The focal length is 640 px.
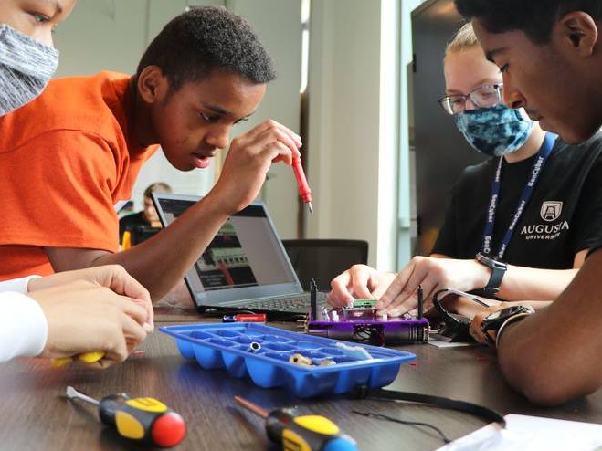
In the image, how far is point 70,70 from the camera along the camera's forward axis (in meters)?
5.09

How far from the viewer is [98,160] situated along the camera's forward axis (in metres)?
1.30

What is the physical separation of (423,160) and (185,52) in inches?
57.1

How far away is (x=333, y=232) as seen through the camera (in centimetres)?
428

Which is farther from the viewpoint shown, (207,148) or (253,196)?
(207,148)

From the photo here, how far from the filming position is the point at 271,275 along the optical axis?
68.8 inches

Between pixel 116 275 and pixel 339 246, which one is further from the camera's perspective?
pixel 339 246

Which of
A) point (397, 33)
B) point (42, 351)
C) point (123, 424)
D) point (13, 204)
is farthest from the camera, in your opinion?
point (397, 33)

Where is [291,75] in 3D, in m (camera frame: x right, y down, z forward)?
(-0.06, -1.07, 4.58)

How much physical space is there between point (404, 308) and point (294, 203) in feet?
11.6

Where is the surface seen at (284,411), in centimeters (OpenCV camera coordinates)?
(-1, 14, 49)

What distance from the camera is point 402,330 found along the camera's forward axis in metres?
0.94

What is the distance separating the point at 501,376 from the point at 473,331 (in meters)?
0.20

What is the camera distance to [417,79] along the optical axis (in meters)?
2.71

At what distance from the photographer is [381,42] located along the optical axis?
11.8 feet

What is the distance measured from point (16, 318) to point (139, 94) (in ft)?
3.36

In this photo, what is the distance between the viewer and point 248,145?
1314 mm

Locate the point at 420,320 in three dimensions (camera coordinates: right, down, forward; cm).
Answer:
(18, 14, 94)

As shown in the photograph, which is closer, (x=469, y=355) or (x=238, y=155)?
(x=469, y=355)

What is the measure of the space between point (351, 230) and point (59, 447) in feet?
11.6

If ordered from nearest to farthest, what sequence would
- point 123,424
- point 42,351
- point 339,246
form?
1. point 123,424
2. point 42,351
3. point 339,246

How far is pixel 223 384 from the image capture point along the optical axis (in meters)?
0.69

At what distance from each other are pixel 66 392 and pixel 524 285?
0.89 m
